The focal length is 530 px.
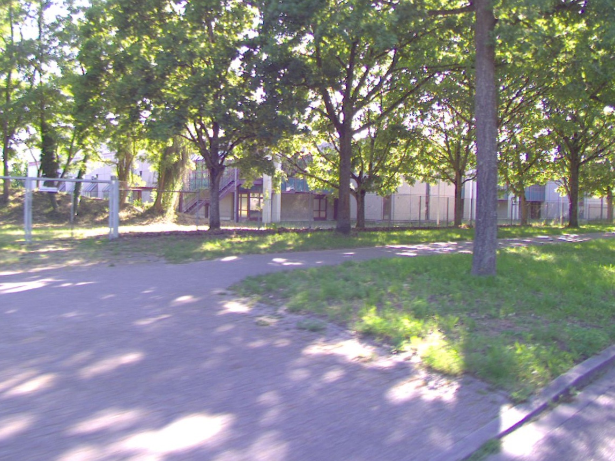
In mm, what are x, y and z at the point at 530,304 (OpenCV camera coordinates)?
(2928, 950, 7766)

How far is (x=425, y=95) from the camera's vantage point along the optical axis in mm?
25463

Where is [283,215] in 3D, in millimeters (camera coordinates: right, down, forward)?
(-2420, -1397, 51400)

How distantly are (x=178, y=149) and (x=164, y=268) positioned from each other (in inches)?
1010

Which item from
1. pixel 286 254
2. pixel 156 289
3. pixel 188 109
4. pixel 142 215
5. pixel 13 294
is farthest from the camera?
pixel 142 215

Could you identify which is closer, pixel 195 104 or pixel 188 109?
pixel 195 104

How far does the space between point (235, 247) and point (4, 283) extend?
20.5 feet

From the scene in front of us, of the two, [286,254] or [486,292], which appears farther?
[286,254]

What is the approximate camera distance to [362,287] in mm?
8282

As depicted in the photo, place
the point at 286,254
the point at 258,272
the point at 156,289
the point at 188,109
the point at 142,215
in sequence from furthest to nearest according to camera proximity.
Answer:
the point at 142,215, the point at 188,109, the point at 286,254, the point at 258,272, the point at 156,289

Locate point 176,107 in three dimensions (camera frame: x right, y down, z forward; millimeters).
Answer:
(-3619, -3265, 14242)

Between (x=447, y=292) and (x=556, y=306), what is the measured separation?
1.37m

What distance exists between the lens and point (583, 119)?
35.2 meters

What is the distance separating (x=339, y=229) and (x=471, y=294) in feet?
37.5

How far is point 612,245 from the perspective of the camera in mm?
19807

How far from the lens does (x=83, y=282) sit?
8116 millimetres

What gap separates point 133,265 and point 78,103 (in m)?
8.35

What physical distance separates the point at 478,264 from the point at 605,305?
7.26 ft

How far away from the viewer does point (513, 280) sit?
9.63m

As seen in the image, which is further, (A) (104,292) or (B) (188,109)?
(B) (188,109)

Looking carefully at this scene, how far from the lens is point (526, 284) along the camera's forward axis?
363 inches

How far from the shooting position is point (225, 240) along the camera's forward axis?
14.7 meters

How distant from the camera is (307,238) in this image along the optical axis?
55.3 feet
